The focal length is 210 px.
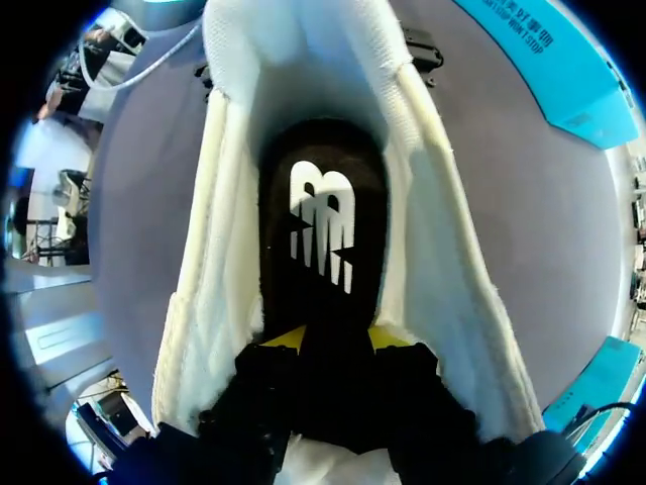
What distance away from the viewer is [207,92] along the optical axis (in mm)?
132

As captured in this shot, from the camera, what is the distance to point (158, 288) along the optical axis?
0.448ft

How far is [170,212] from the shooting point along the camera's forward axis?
135 mm

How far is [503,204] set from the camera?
0.413 ft

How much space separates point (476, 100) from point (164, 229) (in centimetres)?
29.6

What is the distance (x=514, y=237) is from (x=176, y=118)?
32.2 centimetres

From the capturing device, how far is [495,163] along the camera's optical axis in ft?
0.411

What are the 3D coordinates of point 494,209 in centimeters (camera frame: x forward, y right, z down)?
(12.6, 11.8, -2.9)

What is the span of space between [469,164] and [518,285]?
106 millimetres

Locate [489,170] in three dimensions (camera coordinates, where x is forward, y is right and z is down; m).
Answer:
(0.126, 0.118, -0.061)

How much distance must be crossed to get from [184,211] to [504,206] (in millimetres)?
251

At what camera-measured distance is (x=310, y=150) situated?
124 mm

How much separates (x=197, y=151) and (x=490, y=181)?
0.233 m

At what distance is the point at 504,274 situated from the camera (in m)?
0.127

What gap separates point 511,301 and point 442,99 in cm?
17.4

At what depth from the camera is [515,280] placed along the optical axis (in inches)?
4.98

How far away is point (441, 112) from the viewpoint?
0.412ft

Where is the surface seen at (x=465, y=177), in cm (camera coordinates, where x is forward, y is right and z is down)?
(12.7, 9.3, -5.1)
